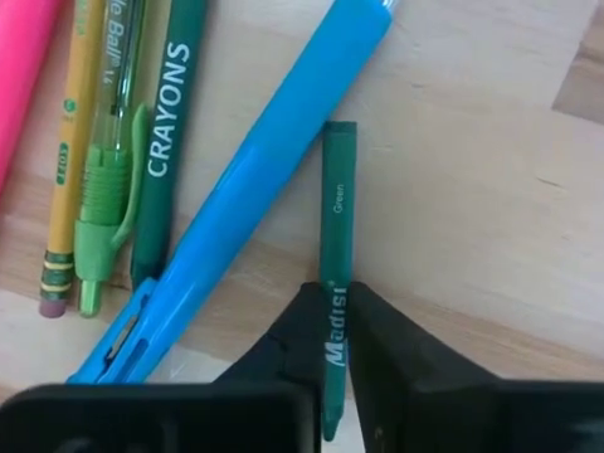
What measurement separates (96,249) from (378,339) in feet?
0.245

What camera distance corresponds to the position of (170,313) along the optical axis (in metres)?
0.101

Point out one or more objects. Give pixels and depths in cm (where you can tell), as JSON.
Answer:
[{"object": "green crayon marked CRAYONS", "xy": [167, 126], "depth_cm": 9.6}, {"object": "printed stretch", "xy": [335, 316]}, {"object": "thin green crayon", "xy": [337, 214], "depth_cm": 9.9}, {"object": "yellow pencil", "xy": [71, 151], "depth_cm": 10.0}, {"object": "blue marker", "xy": [254, 189], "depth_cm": 9.4}]

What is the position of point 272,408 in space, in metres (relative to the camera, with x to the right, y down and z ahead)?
(-0.003, 0.016, 0.035)

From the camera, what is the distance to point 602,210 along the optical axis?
0.338 ft

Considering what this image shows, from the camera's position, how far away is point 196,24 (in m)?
0.092

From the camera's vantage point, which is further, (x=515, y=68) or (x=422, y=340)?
(x=515, y=68)

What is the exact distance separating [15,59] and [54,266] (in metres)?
0.051

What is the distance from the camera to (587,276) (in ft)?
0.351

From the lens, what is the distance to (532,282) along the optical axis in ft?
0.355

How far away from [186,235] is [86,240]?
1.10 inches

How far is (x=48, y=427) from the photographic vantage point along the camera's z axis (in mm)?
36

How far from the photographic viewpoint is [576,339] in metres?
0.111

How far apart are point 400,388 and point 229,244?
0.172 ft

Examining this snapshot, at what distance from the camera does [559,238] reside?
105 millimetres

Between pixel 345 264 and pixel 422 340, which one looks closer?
pixel 422 340

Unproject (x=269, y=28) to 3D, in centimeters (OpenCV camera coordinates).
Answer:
(-0.8, -4.6, 9.6)
